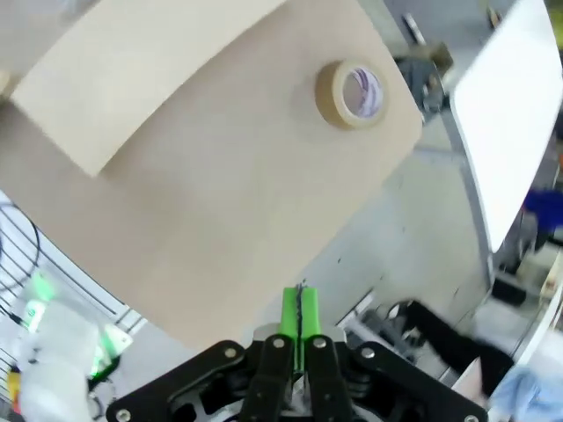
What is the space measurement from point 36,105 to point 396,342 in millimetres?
2119

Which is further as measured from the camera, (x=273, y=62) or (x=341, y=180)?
(x=341, y=180)

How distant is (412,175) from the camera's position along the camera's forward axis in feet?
6.273

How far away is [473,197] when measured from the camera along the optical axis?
2335 millimetres

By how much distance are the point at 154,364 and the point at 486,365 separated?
6.335 feet

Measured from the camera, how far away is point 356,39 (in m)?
0.454

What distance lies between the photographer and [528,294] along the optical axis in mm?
2708

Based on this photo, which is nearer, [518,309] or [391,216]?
[391,216]

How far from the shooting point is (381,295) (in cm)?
206.4

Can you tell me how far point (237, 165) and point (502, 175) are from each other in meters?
0.844

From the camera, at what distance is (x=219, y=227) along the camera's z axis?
0.439m

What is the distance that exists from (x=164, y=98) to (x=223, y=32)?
3.54 inches

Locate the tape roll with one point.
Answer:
(351, 92)

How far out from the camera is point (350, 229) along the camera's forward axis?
1.777 m

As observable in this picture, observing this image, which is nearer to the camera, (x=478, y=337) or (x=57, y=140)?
(x=57, y=140)

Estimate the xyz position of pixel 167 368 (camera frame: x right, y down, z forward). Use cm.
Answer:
(-61.3, 80.3, 147.2)

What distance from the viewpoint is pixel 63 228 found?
339 mm

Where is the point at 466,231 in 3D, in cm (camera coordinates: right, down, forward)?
(159.8, 11.4, 240.7)
